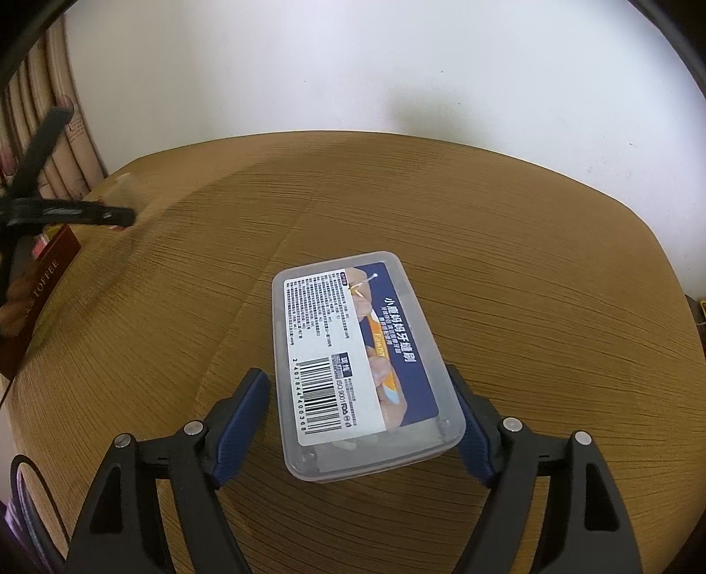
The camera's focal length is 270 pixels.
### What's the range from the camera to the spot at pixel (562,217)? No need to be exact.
20cm.

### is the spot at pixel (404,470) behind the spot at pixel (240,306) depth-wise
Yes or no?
No.

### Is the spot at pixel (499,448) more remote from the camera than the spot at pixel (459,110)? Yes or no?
No.

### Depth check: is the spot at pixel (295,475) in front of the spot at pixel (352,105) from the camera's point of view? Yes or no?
Yes.

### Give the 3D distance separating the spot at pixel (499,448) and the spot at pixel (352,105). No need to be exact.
42cm.

